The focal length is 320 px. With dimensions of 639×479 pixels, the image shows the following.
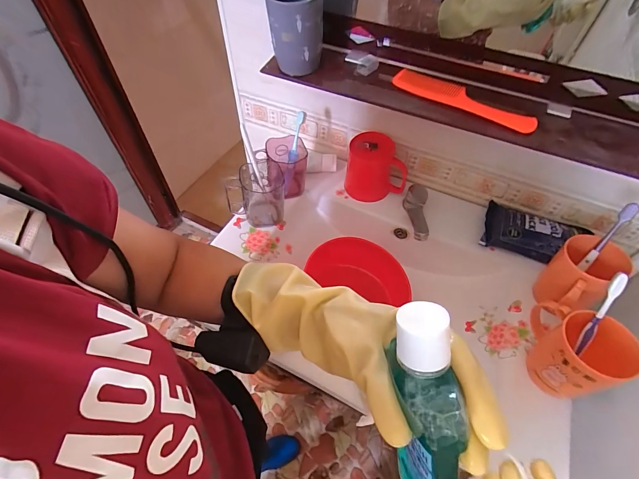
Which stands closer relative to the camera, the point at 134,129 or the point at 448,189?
the point at 448,189

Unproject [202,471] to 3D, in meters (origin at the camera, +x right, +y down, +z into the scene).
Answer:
(-0.084, 0.166, 0.232)

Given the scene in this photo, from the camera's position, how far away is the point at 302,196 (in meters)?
0.689

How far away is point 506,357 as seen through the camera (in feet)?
1.590

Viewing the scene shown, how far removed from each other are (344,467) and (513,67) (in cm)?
122.5

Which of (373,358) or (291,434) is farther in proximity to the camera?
(291,434)

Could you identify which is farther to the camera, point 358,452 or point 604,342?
point 358,452

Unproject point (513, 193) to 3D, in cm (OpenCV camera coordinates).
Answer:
(37.2, -8.8, 62.1)

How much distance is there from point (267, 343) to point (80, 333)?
0.518 ft

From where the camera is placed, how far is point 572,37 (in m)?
1.756

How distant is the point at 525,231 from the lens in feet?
1.900

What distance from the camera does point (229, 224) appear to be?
2.022 ft

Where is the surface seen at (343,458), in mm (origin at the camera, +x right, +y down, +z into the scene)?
(85, 758, 1120)

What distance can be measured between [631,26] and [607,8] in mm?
699

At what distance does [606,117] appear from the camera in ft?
1.556

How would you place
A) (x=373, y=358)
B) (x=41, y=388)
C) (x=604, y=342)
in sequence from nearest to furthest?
(x=41, y=388) → (x=373, y=358) → (x=604, y=342)

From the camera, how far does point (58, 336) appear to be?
17.3 cm

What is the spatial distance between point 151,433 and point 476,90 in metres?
0.579

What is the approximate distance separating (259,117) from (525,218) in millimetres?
601

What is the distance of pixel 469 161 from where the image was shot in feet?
2.027

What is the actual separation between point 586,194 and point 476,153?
19.5cm

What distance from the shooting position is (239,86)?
721 mm

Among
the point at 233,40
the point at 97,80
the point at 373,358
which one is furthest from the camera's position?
the point at 97,80
